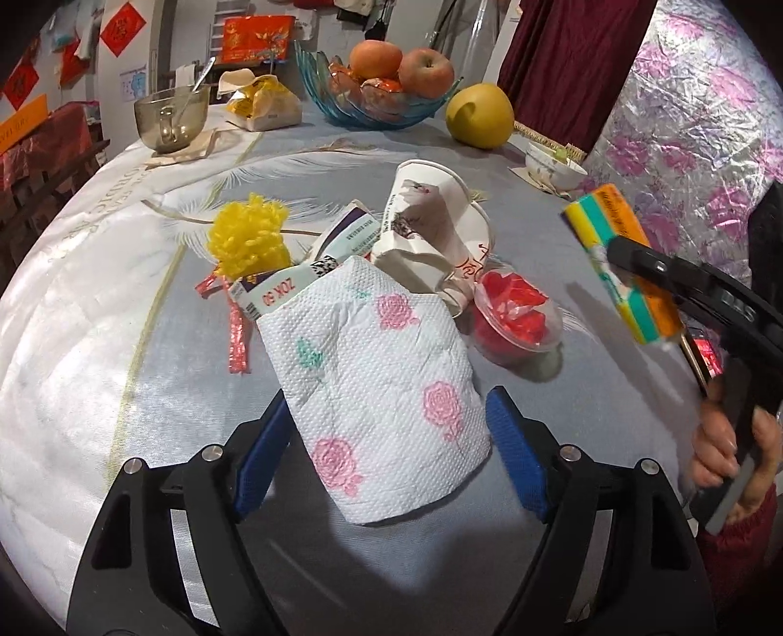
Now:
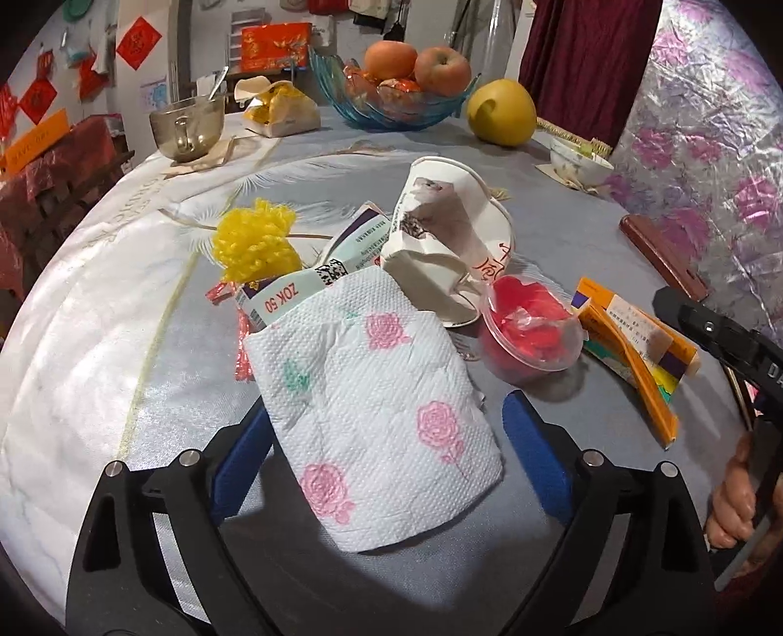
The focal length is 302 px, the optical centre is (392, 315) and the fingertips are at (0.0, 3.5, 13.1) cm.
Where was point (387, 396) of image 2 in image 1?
[396, 375]
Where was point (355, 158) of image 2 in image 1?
[337, 155]
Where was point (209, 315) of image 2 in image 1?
[199, 309]
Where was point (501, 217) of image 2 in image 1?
[480, 219]
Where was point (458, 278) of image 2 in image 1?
[443, 276]
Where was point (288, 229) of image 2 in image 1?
[281, 224]
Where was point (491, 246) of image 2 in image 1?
[471, 247]
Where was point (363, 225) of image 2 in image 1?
[353, 224]
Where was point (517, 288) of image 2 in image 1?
[503, 281]
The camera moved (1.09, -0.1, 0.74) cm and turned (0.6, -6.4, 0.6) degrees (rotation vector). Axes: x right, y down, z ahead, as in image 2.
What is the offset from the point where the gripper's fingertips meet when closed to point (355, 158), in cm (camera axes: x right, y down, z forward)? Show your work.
Same point in image 1: (337, 155)
Lens distortion: too large to triangulate
Estimated depth ≈ 29.5 cm
Right of the camera ≈ -4.0 cm
Down from the camera ≈ -17.1 cm
Offset = (right, down, depth) - fingertips = (-4.0, -17.1, 29.5) - (0.0, 3.5, 13.1) = (-4.0, -20.6, 16.4) cm
Between the fingers? no
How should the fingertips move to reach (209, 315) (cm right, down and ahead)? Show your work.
Same point in image 1: (199, 309)
Lens distortion: too large to triangulate
Estimated depth ≈ 14.1 cm
Right of the camera ≈ -9.8 cm
Down from the camera ≈ 0.0 cm
Offset = (right, down, depth) - fingertips = (-9.8, 0.0, 14.1) - (0.0, 3.5, 13.1) = (-9.8, -3.5, 1.0) cm
Between the fingers? no
